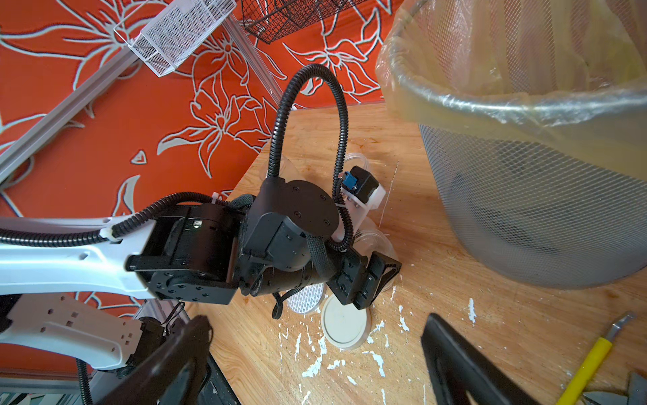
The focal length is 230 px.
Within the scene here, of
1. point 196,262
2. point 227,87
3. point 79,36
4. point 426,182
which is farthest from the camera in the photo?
point 227,87

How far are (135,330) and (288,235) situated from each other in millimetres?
433

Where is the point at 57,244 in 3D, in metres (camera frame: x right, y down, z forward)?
(-0.230, 0.039, 0.200)

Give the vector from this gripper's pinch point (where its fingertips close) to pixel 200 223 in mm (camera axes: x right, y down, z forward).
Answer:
(-116, -27, 128)

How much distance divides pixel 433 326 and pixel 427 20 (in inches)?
10.91

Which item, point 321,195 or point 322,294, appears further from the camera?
point 322,294

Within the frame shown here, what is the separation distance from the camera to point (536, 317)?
26.9 centimetres

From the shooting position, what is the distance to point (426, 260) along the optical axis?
0.364 m

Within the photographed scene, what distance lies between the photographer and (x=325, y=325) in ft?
1.266

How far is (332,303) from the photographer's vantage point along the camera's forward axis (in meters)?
0.400

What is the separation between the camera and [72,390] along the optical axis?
63.8cm

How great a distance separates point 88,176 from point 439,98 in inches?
31.02

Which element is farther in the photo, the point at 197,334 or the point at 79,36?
the point at 79,36

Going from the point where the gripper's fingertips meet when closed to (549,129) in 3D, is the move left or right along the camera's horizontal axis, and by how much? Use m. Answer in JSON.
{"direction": "right", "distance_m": 0.113}

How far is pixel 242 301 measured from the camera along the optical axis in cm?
50.7

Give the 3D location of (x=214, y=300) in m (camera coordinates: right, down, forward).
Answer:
(-0.099, 0.093, 0.219)

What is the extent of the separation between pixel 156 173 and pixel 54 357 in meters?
0.523

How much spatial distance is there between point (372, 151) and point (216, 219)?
0.432 metres

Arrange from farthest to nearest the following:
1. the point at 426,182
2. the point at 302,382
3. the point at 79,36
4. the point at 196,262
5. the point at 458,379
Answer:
1. the point at 79,36
2. the point at 426,182
3. the point at 302,382
4. the point at 196,262
5. the point at 458,379

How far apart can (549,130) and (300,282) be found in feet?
0.762

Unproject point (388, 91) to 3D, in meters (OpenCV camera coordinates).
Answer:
(0.068, -0.093, 0.214)

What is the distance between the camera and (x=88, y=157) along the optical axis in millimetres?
570

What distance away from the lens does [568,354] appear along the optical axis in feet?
0.797

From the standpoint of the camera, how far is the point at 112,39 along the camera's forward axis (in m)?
0.564

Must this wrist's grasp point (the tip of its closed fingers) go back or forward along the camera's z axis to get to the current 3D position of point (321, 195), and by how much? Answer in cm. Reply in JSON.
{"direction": "forward", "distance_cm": 13.3}

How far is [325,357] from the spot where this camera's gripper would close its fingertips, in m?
0.325

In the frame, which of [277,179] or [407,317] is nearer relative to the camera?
[277,179]
